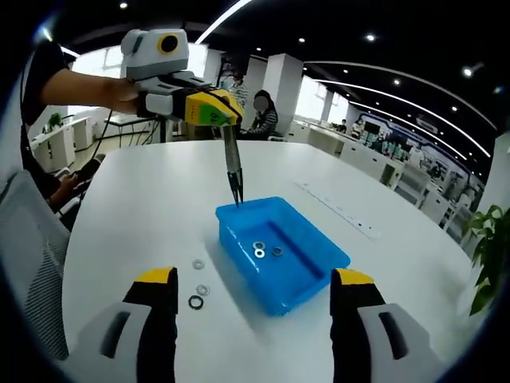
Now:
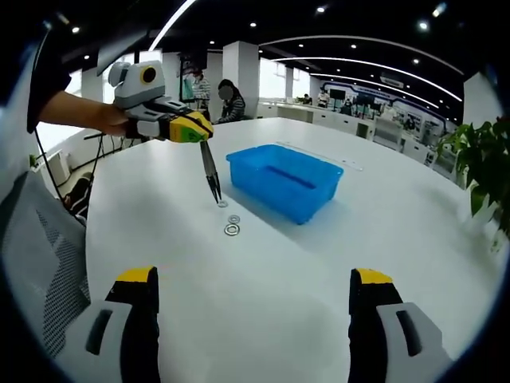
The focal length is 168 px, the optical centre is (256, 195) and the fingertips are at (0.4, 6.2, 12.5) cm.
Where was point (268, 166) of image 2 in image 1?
[270, 222]
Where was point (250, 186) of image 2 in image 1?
[235, 252]
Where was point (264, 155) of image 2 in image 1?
[265, 209]
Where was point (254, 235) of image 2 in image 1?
[217, 317]
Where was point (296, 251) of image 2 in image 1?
[257, 352]
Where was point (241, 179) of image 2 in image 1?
[227, 240]
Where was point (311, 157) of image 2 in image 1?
[316, 229]
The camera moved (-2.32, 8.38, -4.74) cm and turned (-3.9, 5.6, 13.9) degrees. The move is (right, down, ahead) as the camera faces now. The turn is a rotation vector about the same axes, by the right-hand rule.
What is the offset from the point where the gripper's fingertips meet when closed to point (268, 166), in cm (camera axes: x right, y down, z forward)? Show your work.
In image 1: (270, 222)
Lens distortion: small
Corrected for the turn = (270, 222) rotated by (3.9, -5.6, -13.9) degrees = (258, 208)
Disparity in y = 208 - 166 = 42 px
Pixels from centre = 208 - 195 = 13 px
Depth = (focal length * move down - pixels from centre * move ahead) / disparity = (168 * 8.38 - 13 * (-4.74)) / 42 = (1407.84 - (-61.62)) / 42 = 1469.46 / 42 = 35.0 cm
Right of the camera ~ 2.7 cm
Down from the camera ~ -6.1 cm
Offset = (right, down, depth) - fingertips = (2.7, -6.1, 35.0) - (0.4, 6.2, 12.5) = (2.3, -12.3, 22.5) cm
Would the fingertips close on that exact spot? no
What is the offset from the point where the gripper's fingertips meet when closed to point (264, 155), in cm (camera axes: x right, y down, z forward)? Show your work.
In image 1: (265, 209)
Lens distortion: small
Corrected for the turn = (265, 209) rotated by (3.9, -5.6, -13.9) degrees = (250, 197)
Disparity in y = 197 - 155 = 42 px
Pixels from centre = 197 - 195 = 2 px
Depth = (focal length * move down - pixels from centre * move ahead) / disparity = (168 * 8.38 - 2 * (-4.74)) / 42 = (1407.84 - (-9.48)) / 42 = 1417.32 / 42 = 33.7 cm
Right of the camera ~ 1.7 cm
Down from the camera ~ -8.2 cm
Offset = (right, down, depth) - fingertips = (1.7, -8.2, 33.7) - (0.4, 6.2, 12.5) = (1.3, -14.4, 21.2) cm
Would the fingertips close on that exact spot? no
